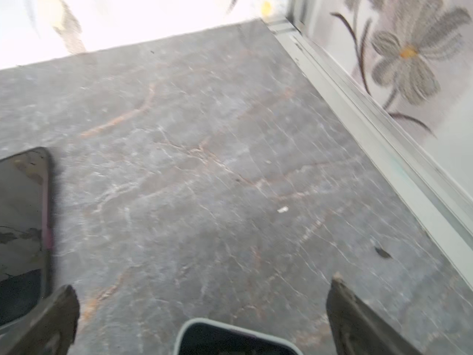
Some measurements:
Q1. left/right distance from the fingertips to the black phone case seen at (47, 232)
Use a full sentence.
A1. Lining my fingers up with the black phone case seen at (47, 232) takes a sideways move of 4.7 inches left.

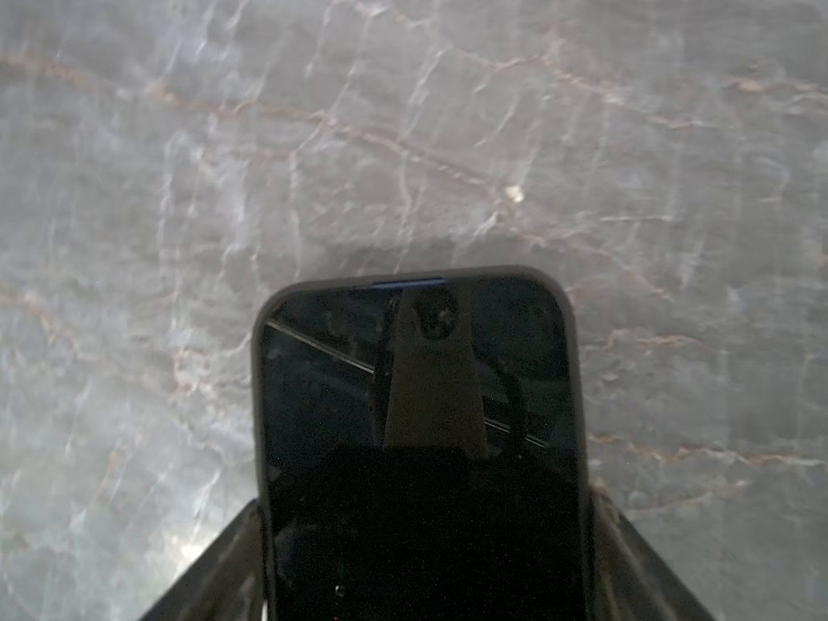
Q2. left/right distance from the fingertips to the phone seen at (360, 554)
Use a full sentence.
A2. Lining my fingers up with the phone seen at (360, 554) takes a sideways move of 0.5 inches left.

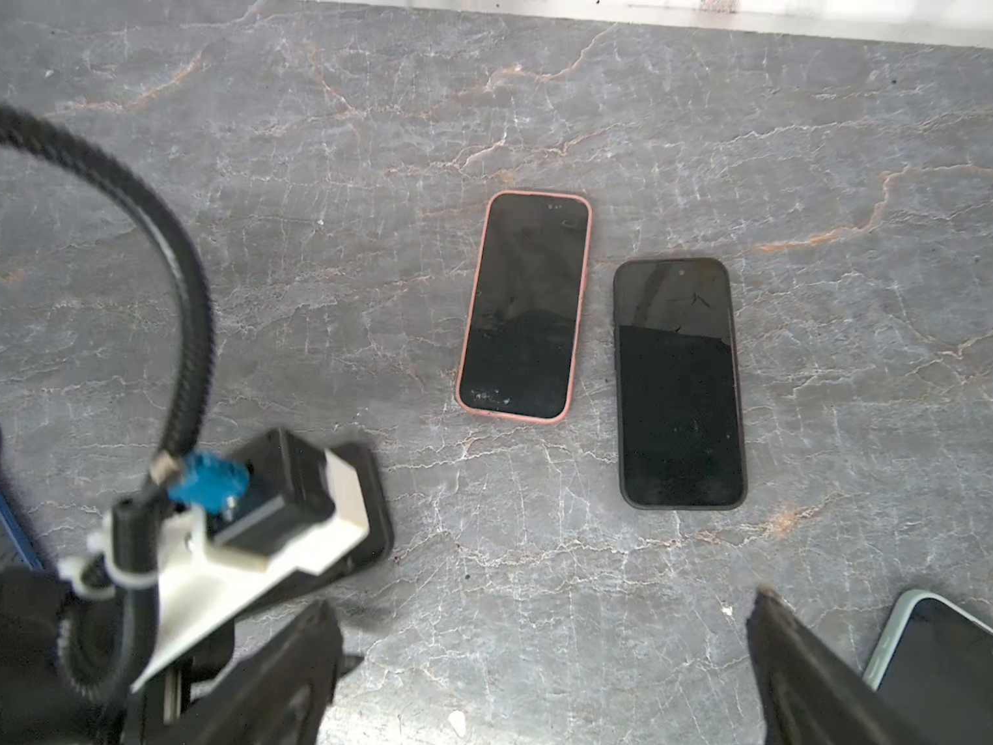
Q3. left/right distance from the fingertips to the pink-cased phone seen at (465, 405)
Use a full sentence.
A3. Lining my fingers up with the pink-cased phone seen at (465, 405) takes a sideways move of 1.8 inches left.

